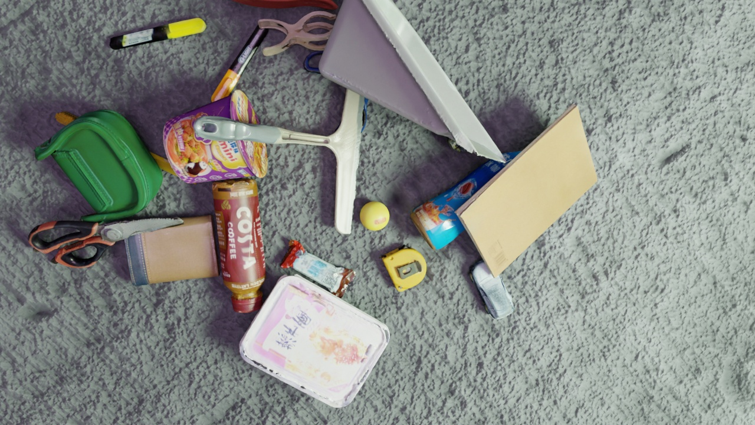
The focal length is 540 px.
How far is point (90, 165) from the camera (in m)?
0.638
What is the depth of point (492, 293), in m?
0.763
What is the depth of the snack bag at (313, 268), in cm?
75.1
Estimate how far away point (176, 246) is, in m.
0.708
